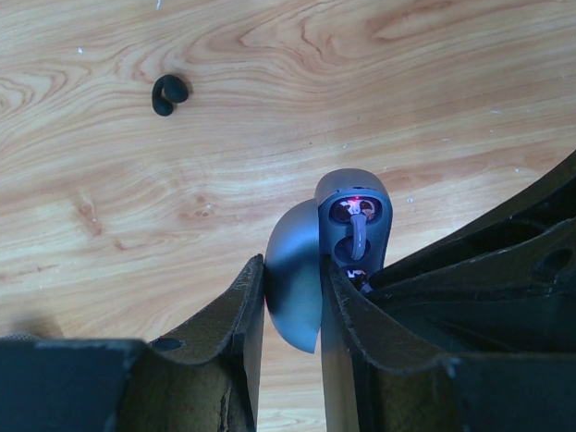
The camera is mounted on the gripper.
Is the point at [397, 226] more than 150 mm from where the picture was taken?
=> Yes.
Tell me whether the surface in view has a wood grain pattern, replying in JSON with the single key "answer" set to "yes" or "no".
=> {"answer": "yes"}
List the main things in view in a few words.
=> open case, small black objects, black gripper, wooden surface
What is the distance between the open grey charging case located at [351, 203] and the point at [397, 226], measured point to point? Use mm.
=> 150 mm.
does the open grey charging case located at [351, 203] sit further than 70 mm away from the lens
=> Yes.
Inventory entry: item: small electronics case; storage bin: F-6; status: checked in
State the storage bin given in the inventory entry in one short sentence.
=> The storage bin is F-6.
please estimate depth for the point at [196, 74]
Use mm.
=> 266 mm.
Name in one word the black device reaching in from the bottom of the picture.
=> Gripper
